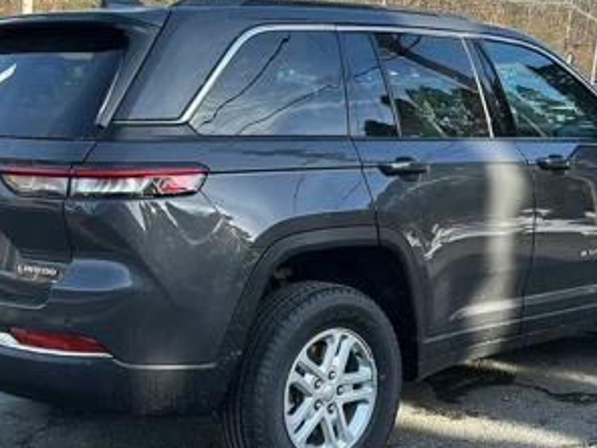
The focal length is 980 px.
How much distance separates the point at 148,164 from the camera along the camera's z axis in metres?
3.15

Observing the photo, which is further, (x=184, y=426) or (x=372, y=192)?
(x=184, y=426)

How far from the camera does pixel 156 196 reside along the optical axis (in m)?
3.16

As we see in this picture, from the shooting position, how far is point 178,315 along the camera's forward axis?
127 inches

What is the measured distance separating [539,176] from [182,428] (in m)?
1.98

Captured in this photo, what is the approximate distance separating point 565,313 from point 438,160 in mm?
1236

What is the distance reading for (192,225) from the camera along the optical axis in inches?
127

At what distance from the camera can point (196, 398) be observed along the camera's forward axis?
331cm

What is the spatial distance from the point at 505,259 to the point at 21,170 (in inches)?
83.9

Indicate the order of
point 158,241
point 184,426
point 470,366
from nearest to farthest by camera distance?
point 158,241 < point 184,426 < point 470,366

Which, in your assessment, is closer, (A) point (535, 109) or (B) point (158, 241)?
(B) point (158, 241)

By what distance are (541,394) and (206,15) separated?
271cm

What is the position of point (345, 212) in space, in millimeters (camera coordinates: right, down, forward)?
(176, -41, 3619)

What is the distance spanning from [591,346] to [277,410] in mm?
3154

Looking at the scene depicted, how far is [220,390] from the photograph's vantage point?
11.0ft

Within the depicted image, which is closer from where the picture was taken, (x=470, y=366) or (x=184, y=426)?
(x=184, y=426)

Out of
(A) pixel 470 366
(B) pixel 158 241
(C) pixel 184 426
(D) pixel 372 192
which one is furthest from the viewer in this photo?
(A) pixel 470 366

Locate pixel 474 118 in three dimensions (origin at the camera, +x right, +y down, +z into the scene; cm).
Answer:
(78, -47, 431)

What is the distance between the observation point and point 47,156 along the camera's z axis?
3.23 meters

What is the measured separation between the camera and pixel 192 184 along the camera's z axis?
3228 mm

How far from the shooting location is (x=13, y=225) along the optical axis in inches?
130

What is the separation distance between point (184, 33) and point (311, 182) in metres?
0.69

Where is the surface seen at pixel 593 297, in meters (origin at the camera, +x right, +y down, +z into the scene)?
(1.48, 0.37, 4.87)
